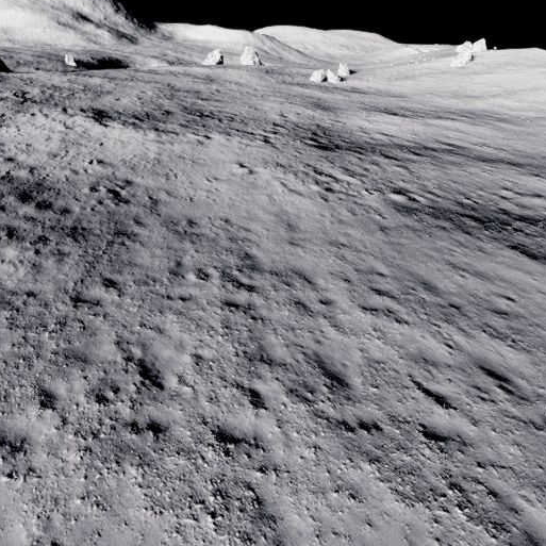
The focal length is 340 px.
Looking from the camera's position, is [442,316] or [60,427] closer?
[60,427]

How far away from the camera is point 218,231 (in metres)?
13.5

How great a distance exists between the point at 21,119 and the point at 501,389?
33.9 metres

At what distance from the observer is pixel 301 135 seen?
31269mm

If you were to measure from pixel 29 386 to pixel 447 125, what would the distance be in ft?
157

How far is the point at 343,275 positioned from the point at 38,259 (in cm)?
984

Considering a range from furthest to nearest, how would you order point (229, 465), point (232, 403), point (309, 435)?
1. point (232, 403)
2. point (309, 435)
3. point (229, 465)

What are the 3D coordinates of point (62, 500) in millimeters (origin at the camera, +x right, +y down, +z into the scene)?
(-3293, 3562, 4959)

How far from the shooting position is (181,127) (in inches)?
1166

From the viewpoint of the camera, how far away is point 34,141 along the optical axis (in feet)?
71.8

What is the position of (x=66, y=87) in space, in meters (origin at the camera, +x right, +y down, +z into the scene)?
(-24.62, -21.87, 41.67)

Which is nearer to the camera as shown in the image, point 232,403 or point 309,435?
point 309,435

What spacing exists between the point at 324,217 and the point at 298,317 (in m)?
7.52

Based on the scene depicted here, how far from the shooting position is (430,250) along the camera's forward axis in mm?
13926

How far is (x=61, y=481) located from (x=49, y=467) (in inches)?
14.3

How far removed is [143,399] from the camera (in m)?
6.66

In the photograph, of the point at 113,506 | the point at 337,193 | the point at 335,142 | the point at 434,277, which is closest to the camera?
the point at 113,506

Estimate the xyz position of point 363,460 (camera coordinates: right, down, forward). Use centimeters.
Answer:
(167, 346, 607)

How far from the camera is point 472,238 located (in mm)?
15340

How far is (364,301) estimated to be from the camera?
34.2 feet

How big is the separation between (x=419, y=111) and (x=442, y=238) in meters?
42.4

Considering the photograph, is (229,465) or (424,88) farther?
(424,88)

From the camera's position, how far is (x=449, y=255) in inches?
539
